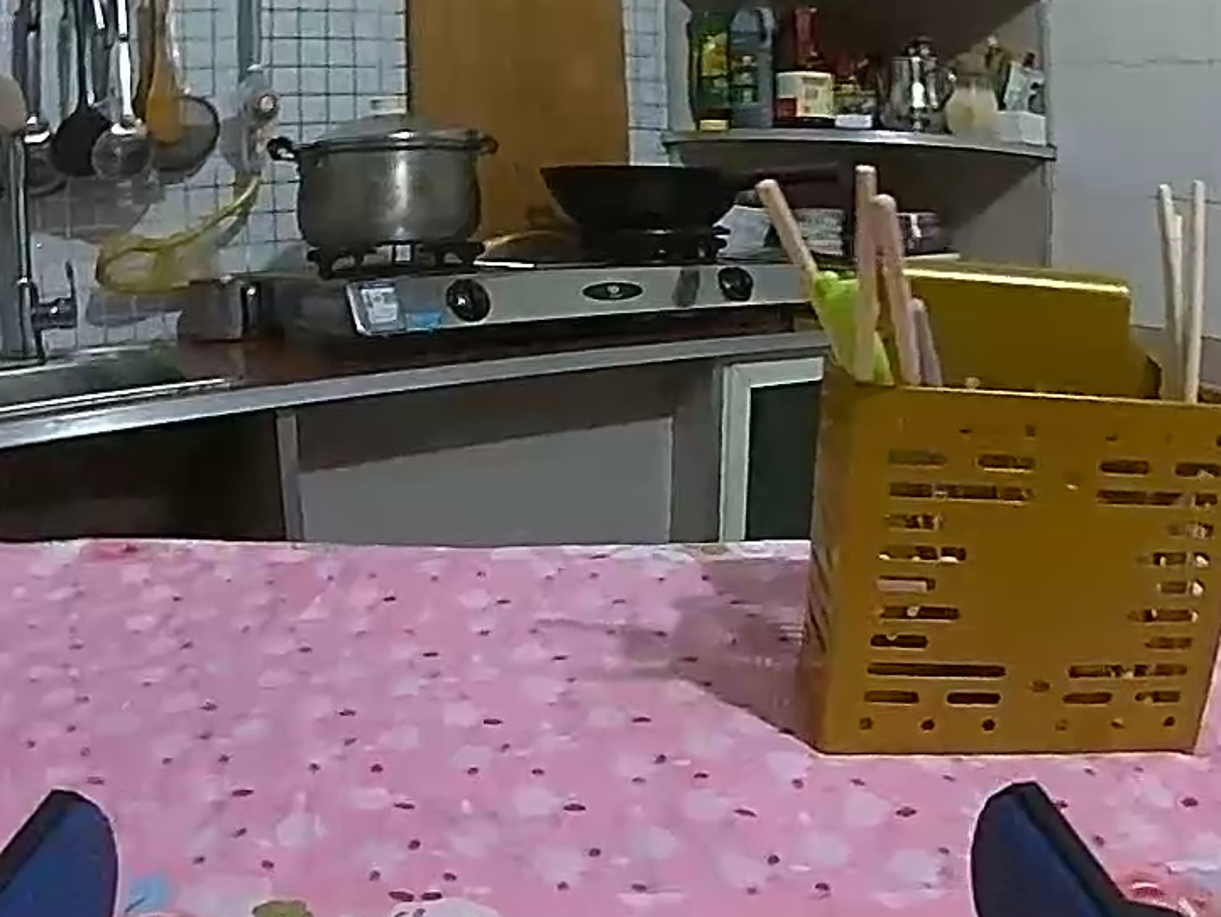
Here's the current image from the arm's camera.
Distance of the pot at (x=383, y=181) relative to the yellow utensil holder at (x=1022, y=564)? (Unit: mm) around 1087 millimeters
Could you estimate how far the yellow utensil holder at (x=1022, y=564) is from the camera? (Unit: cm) around 32.2 centimeters
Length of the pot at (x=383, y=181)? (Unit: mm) around 234 millimeters
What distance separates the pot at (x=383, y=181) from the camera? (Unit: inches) around 49.5 inches
